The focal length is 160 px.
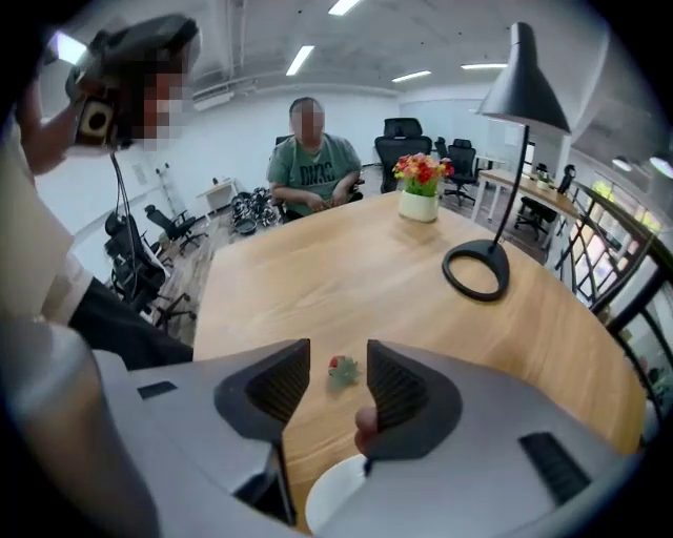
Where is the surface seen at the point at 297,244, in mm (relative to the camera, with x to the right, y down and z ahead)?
(-113, -60, 429)

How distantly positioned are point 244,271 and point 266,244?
0.118m

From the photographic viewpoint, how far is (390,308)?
0.817 ft

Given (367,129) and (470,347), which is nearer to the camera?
(470,347)

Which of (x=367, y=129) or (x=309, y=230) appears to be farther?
(x=367, y=129)

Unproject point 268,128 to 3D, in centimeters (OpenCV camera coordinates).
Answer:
(-188.1, -374.0, 331.1)

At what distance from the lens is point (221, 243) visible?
238.7cm

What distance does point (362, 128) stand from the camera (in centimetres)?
410.0

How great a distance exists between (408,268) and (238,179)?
5.106 m

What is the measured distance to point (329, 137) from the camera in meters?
0.780

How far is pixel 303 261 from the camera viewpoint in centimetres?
36.9

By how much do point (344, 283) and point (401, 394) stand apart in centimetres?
24.2

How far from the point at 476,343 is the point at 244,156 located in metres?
5.301

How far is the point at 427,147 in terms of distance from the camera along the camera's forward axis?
1057 mm

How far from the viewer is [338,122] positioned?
3810 millimetres

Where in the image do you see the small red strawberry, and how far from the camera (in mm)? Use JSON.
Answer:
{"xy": [341, 370], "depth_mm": 173}

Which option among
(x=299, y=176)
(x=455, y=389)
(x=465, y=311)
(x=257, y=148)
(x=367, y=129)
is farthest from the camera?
(x=367, y=129)

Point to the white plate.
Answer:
[333,497]

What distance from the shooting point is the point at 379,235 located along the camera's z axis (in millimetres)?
409
